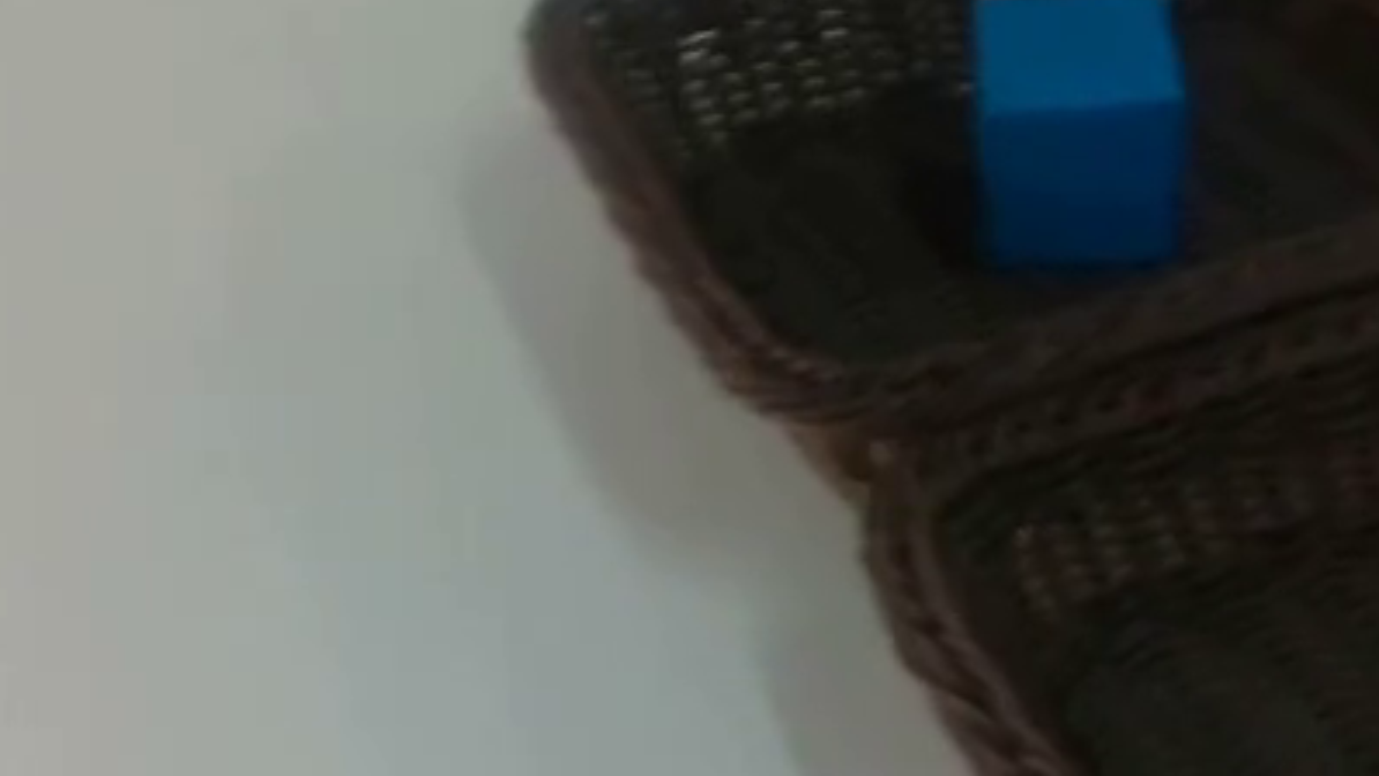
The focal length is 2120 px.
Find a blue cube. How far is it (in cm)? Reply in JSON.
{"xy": [1079, 67], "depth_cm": 53.4}
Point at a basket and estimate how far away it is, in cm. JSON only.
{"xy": [1280, 614], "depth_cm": 49.0}
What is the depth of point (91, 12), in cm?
69.0
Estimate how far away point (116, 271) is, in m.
0.605
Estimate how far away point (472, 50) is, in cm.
66.8
